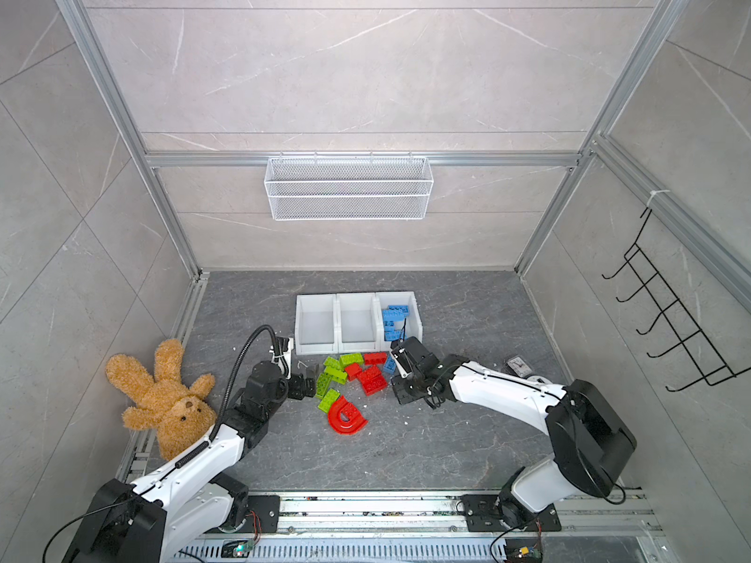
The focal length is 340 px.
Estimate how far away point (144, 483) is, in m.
0.454
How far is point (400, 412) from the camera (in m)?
0.901
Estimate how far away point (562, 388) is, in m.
0.491
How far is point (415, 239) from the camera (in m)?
1.170
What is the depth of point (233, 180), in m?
0.995
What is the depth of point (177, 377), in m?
0.913
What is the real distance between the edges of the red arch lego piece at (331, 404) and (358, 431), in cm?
9.7
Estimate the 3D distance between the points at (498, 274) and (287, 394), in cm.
88.5
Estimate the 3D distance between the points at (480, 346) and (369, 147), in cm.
66.3
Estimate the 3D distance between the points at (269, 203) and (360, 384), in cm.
54.8
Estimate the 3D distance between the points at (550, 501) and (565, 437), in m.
0.220
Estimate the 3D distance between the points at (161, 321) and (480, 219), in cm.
106.2
